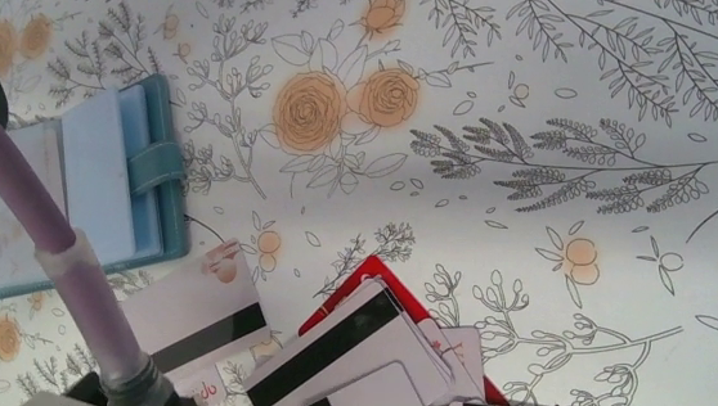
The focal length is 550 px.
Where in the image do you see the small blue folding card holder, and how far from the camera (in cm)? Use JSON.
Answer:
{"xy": [77, 186], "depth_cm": 30.6}

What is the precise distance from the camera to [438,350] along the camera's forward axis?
0.225m

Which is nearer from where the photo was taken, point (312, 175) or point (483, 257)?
point (483, 257)

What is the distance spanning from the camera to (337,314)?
24.3cm

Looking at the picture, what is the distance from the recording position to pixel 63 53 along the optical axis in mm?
344

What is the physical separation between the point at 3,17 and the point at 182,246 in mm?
235

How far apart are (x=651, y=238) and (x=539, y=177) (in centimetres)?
4.5

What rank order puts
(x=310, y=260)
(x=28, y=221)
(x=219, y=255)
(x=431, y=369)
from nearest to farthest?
(x=28, y=221) → (x=431, y=369) → (x=310, y=260) → (x=219, y=255)

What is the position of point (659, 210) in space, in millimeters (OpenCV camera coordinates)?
(107, 3, 205)

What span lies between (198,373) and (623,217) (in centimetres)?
20.7

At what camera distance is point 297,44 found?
0.274 meters

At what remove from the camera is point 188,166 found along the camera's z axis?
0.293 metres

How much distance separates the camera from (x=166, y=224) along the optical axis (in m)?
0.287

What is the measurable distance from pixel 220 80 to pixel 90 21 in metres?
0.115

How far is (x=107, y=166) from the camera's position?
0.295m

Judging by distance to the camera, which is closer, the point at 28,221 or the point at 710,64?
the point at 28,221

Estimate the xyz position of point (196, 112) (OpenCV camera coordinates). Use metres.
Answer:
(-0.088, -0.049, 0.295)

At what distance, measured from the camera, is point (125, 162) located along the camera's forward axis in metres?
0.289
